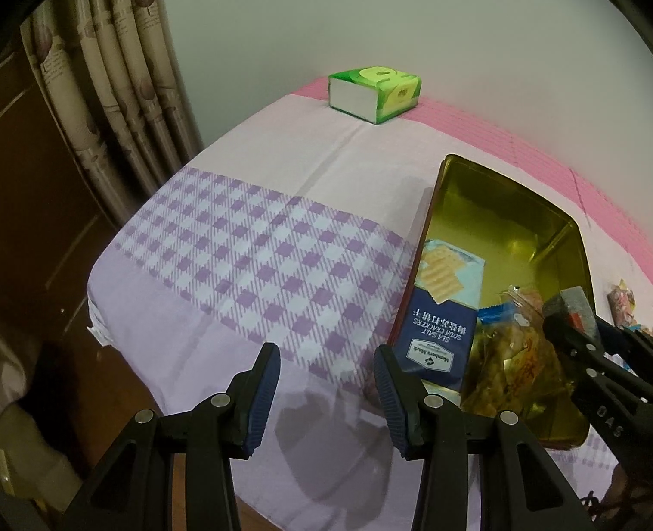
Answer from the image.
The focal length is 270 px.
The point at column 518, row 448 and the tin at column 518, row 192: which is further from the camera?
tin at column 518, row 192
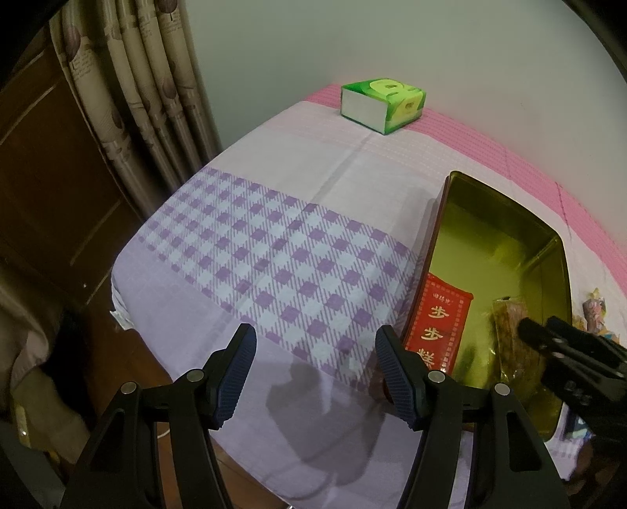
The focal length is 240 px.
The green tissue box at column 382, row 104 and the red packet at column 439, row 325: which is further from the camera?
green tissue box
